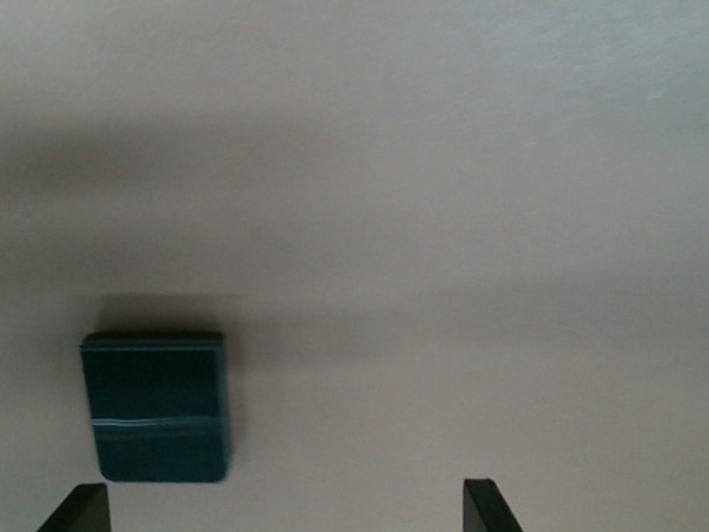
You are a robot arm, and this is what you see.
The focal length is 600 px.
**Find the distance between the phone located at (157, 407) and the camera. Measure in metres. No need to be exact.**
Approximately 0.30 m.

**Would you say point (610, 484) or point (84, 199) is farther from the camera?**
Looks like point (610, 484).

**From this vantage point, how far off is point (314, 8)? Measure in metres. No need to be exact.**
0.26 m.

